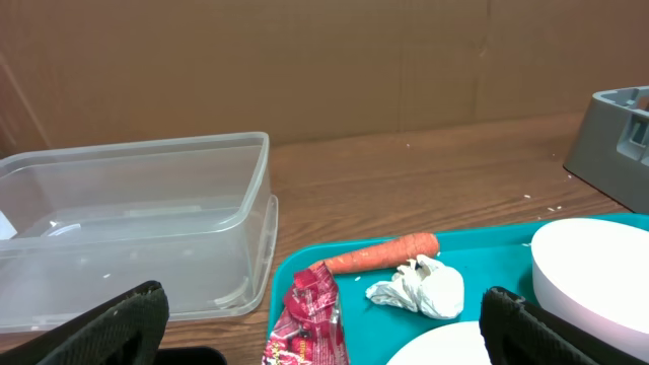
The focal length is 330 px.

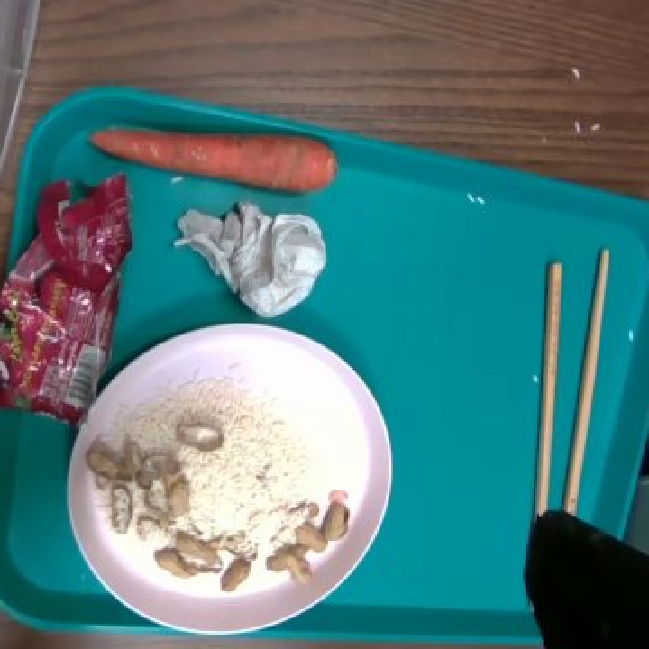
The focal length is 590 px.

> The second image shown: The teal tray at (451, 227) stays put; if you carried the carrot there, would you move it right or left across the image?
right
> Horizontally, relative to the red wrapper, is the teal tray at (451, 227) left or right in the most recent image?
right
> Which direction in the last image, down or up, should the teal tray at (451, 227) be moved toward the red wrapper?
down
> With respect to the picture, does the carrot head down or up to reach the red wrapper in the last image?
down
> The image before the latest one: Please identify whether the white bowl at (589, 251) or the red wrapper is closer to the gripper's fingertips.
the red wrapper
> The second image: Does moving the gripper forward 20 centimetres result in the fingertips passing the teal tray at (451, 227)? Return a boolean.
false
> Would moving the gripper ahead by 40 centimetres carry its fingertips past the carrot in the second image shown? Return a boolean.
true
